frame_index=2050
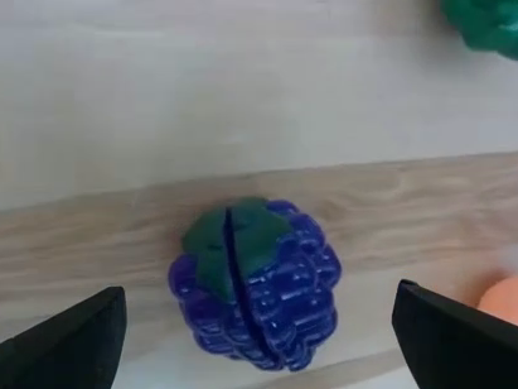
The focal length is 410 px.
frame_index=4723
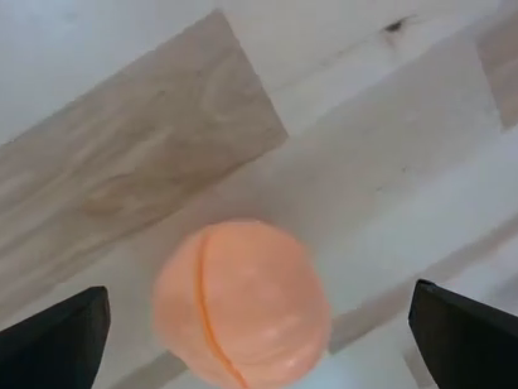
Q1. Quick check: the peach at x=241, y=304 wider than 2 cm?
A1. yep

